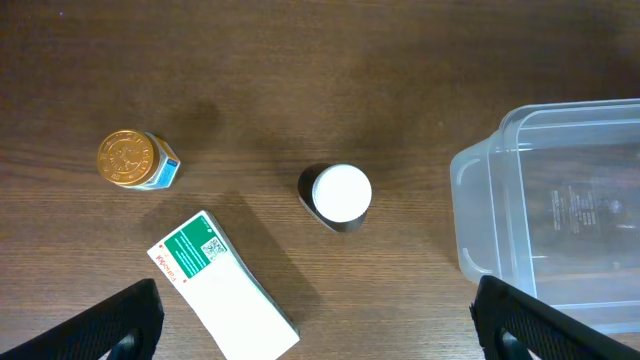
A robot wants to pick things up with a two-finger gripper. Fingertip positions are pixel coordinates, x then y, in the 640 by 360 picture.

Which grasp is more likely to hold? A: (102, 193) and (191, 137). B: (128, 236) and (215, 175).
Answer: A

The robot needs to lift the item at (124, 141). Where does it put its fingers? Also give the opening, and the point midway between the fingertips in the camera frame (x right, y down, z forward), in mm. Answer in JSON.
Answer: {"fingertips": [[131, 201], [163, 125]], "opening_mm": 63, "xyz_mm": [-134, -14, 250]}

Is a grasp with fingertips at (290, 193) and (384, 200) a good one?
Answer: Yes

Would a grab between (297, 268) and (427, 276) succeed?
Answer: No

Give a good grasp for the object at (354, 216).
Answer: [[313, 159], [361, 232]]

